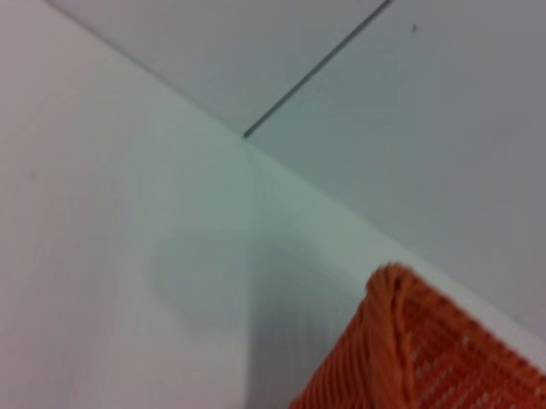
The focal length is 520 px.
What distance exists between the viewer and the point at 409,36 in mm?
338

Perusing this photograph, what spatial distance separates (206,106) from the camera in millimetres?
389

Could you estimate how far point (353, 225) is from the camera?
48.0 centimetres

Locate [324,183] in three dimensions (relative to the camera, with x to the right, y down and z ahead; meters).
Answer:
(0.049, -0.020, 0.444)

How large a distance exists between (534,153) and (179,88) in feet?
0.907

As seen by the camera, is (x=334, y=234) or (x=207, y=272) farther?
(x=334, y=234)

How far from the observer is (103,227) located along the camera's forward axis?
27.9cm

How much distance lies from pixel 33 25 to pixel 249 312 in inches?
8.78

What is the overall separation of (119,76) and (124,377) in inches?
8.21

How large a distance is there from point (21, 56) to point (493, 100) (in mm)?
311

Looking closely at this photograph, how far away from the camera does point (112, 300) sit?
25.8cm

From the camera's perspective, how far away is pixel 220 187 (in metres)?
0.371

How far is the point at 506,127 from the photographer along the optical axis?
0.389 metres

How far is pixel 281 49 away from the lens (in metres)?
0.351

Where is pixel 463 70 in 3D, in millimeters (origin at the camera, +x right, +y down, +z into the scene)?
(133, -93, 355)

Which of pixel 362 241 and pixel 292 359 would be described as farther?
pixel 362 241

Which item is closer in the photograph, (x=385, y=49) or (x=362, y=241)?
(x=385, y=49)
